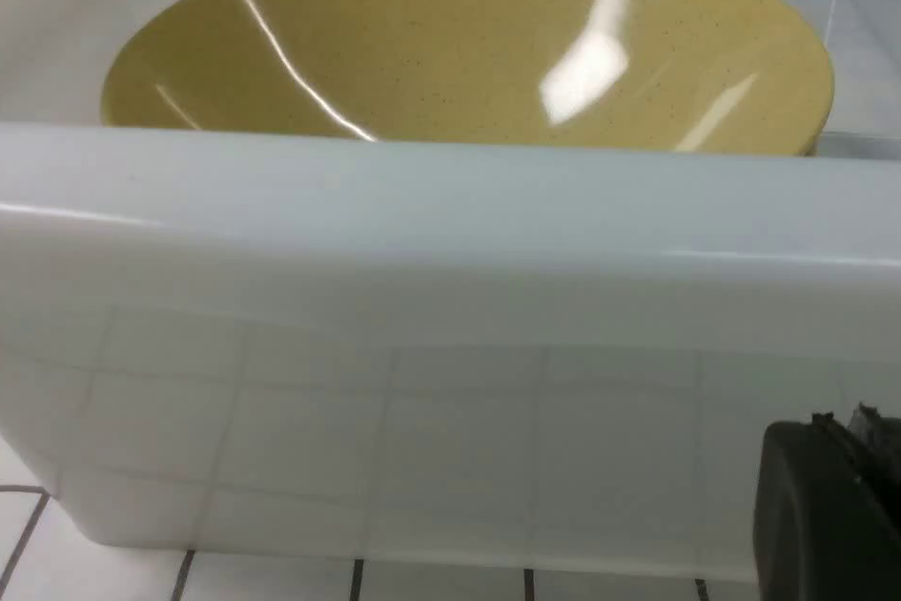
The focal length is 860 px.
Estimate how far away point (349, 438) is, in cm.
18.3
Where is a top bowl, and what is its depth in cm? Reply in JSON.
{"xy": [535, 39], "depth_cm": 35.0}
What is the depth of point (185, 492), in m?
0.21
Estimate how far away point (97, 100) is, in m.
0.26
